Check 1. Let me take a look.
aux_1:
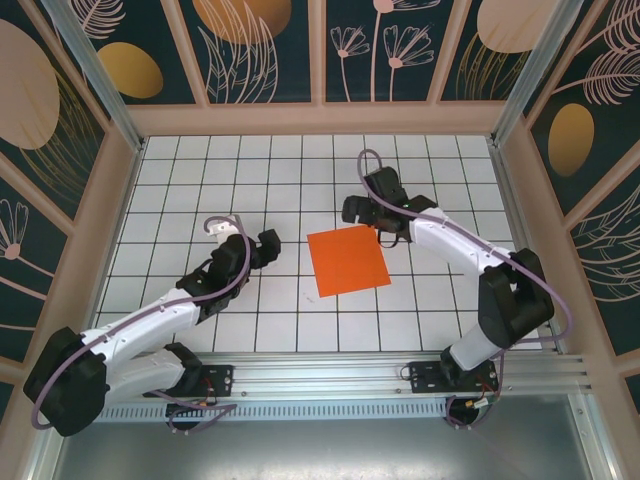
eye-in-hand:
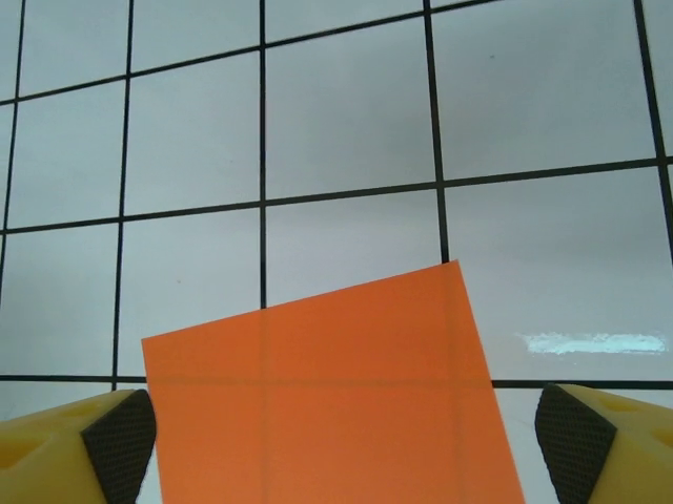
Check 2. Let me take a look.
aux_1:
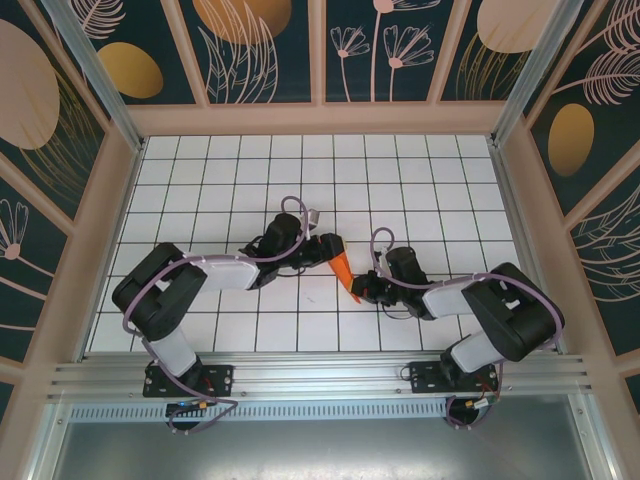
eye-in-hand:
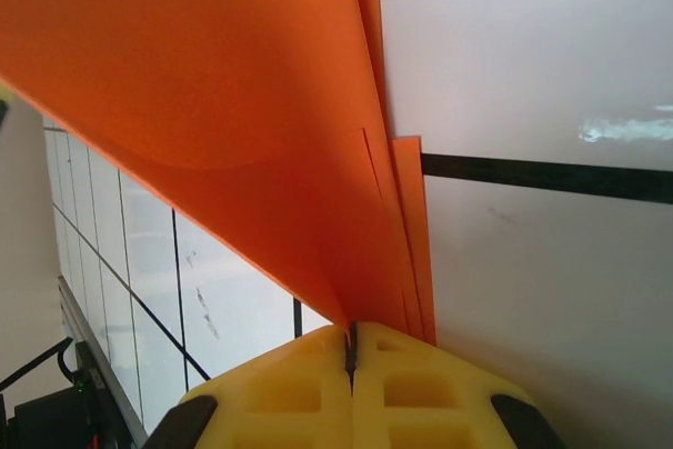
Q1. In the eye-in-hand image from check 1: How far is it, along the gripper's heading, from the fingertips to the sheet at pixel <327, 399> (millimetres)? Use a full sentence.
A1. The forward distance from the fingertips along the approach axis to the sheet at pixel <327, 399> is 92 mm.

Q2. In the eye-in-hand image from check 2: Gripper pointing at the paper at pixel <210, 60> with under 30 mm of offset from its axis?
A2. no

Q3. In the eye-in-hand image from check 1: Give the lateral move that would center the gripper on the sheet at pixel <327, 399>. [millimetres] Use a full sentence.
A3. The side-to-side move that centers the gripper on the sheet at pixel <327, 399> is 7 mm left.

